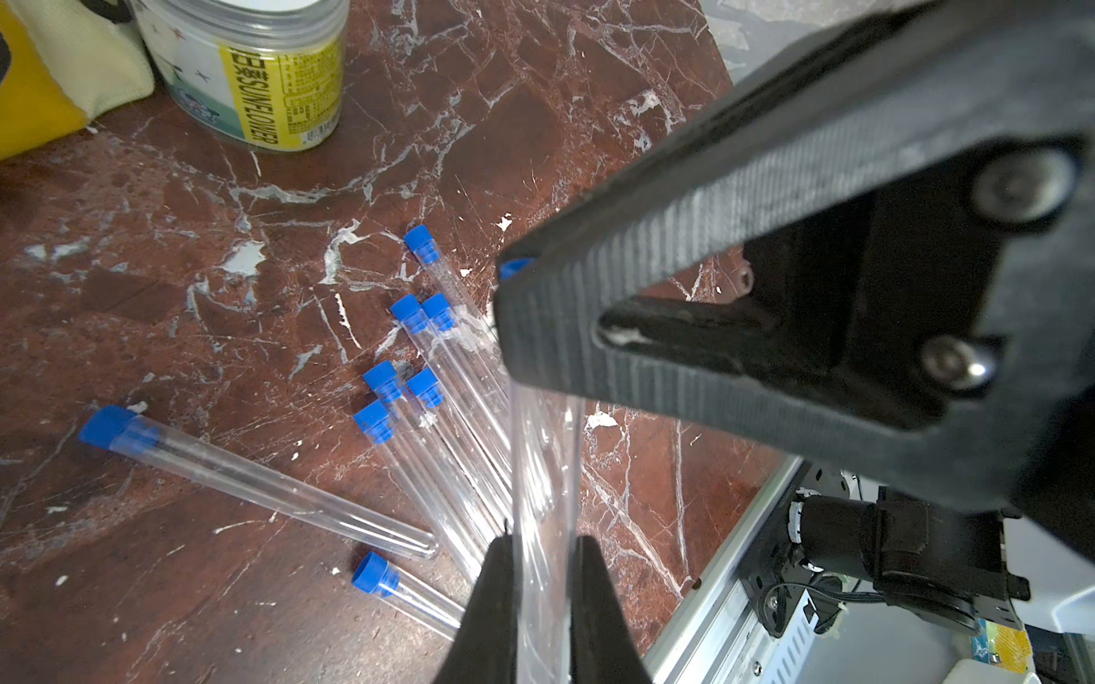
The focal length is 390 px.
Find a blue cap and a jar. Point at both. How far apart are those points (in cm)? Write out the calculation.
Blue cap: pixel (378, 575), depth ~ 19.5 cm
Jar: pixel (248, 58), depth ~ 15.8 cm
Offset across the image ~ 22.4 cm
Depth offset = 19.5 - 15.8 = 3.7 cm
Straight-line distance = sqrt(offset across the image**2 + depth offset**2) = sqrt(22.4**2 + 3.7**2) = 22.7 cm
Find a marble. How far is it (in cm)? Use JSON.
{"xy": [207, 267], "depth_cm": 19.2}
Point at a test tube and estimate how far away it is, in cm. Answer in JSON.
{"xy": [120, 431], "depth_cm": 15.8}
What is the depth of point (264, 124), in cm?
19.5
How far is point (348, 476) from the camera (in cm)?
20.7
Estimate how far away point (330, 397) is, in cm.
20.9
